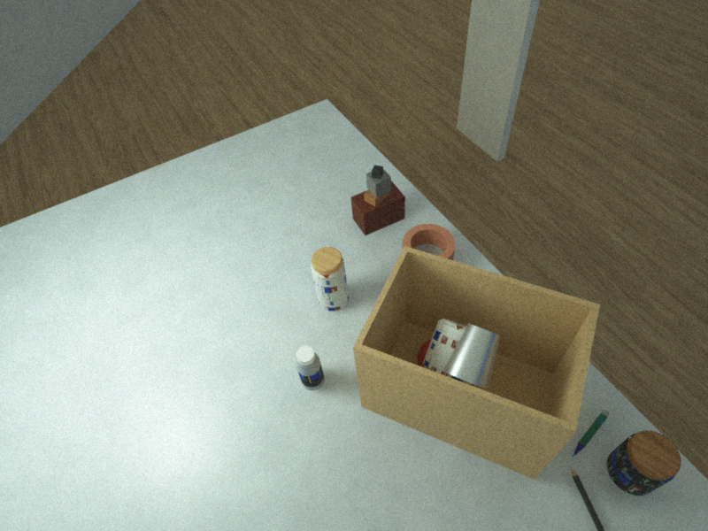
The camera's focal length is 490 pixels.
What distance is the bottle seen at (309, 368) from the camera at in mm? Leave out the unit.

824

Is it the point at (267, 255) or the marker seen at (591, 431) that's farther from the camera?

point at (267, 255)

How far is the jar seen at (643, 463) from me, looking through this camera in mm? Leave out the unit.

684

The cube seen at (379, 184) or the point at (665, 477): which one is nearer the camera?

point at (665, 477)

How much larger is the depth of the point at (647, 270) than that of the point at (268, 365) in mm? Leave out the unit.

1181

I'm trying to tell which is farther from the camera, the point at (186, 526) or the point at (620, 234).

point at (620, 234)

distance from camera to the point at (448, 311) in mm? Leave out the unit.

866

